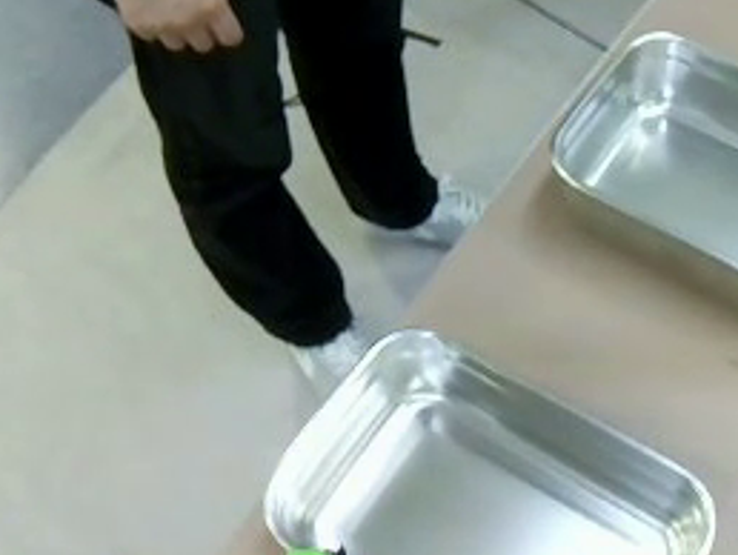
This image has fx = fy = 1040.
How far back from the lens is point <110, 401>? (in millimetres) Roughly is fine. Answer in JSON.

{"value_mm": 1624}

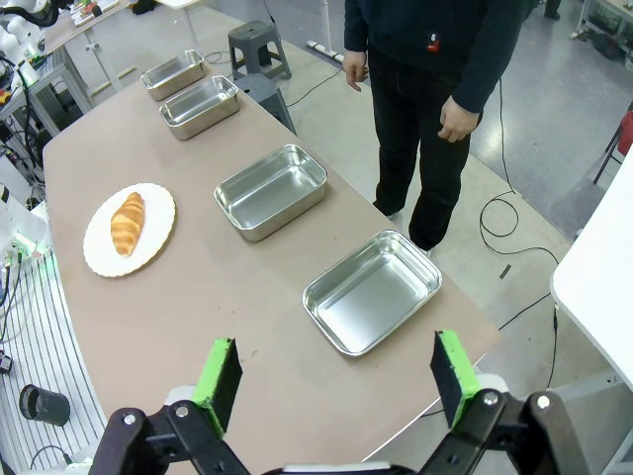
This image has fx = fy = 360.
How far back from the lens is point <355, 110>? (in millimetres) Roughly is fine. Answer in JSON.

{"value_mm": 2136}

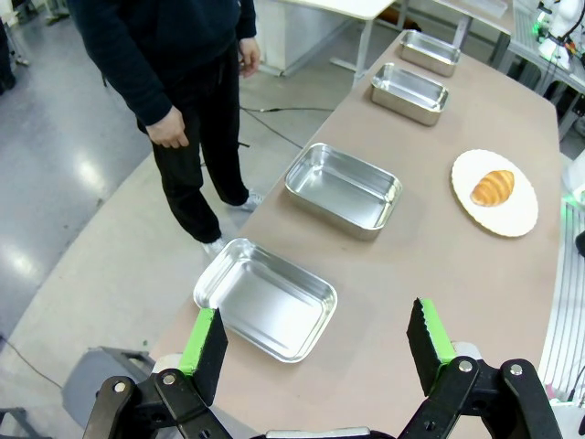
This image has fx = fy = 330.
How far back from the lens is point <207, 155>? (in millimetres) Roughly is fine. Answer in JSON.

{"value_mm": 1270}

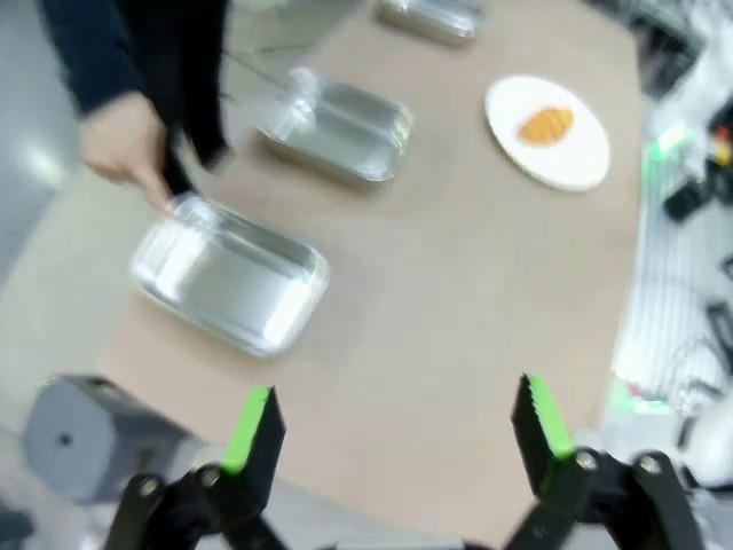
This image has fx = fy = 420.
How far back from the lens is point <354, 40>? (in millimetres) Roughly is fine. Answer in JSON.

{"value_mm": 634}

